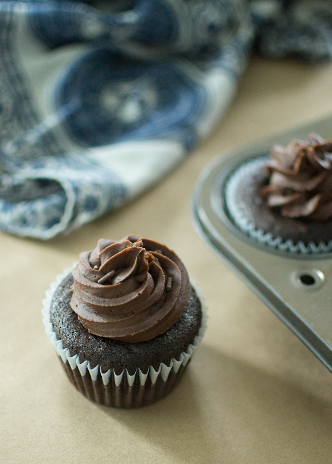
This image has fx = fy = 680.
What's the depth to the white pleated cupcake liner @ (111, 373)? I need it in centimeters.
28.0 centimeters
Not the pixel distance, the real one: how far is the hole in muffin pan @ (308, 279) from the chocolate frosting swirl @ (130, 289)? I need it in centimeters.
9.7 centimeters
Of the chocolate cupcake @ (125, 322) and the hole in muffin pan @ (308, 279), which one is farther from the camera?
The hole in muffin pan
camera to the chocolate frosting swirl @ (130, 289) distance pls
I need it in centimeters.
27.6 centimeters
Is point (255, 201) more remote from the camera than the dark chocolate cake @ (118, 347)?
Yes
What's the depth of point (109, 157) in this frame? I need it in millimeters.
424 millimeters
